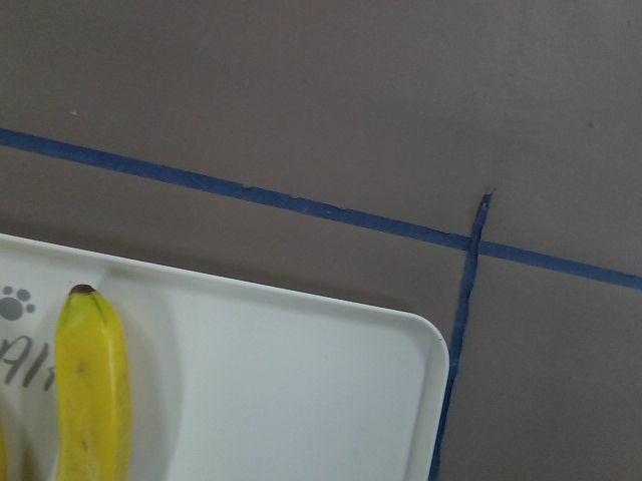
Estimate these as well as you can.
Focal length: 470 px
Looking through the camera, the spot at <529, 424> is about 0.339 m away.
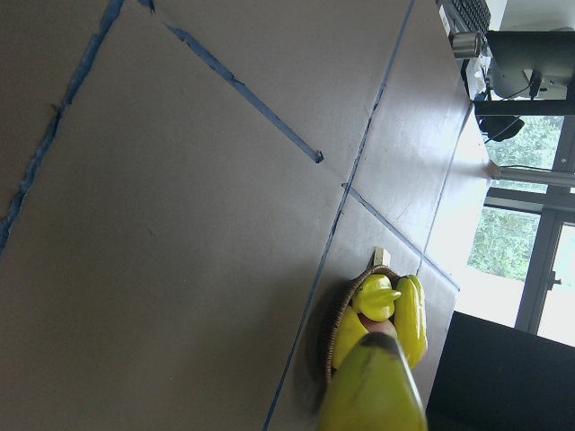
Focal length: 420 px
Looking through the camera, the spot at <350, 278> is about 0.675 m away.
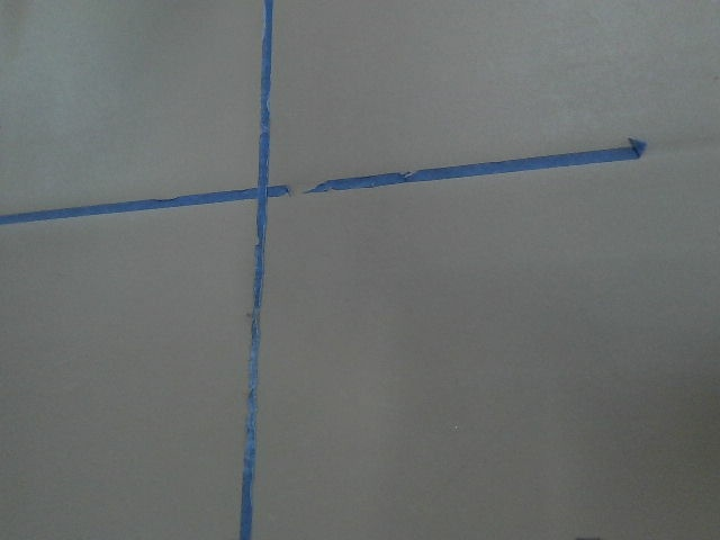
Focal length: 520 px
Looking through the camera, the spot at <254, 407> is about 0.421 m away.
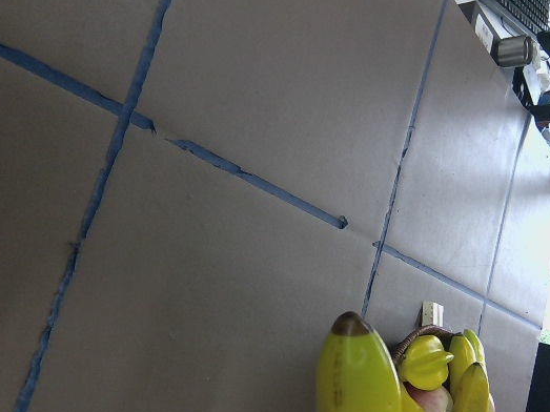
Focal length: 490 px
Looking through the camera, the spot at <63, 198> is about 0.359 m away.
